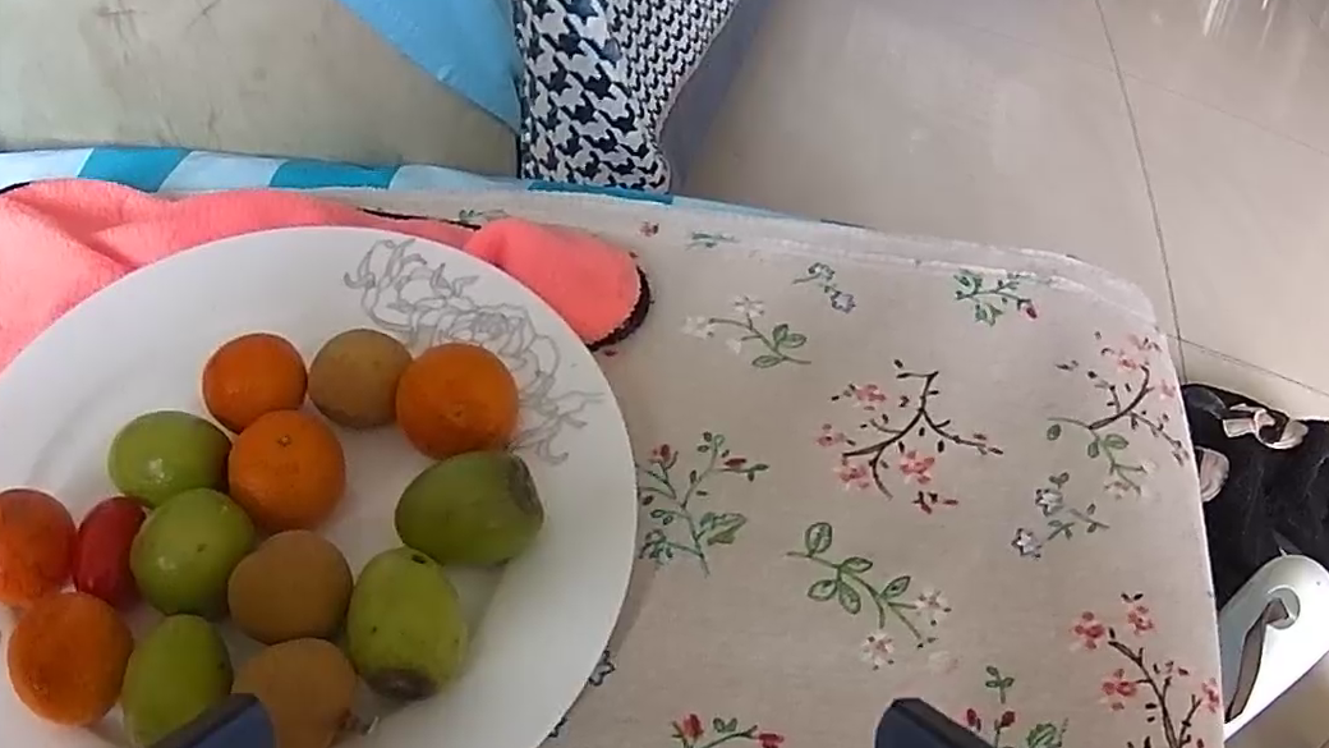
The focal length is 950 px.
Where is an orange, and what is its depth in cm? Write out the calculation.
Pixel: (284, 473)
Endpoints: (228, 475), (344, 465)
Span in the image = √((344 − 228)² + (475 − 465)²) = 116 px
Physical span ≈ 3.0 cm
Depth = focal length × physical span ÷ span in the image = 950 × 3.0 ÷ 116 = 24.6 cm
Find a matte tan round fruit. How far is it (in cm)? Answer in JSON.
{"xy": [291, 590], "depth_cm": 20.9}
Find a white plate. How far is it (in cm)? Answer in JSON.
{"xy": [128, 353], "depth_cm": 27.2}
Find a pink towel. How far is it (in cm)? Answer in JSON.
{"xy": [14, 260], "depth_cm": 29.2}
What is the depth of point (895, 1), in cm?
118.6
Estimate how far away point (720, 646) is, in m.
0.23
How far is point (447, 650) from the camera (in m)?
0.20
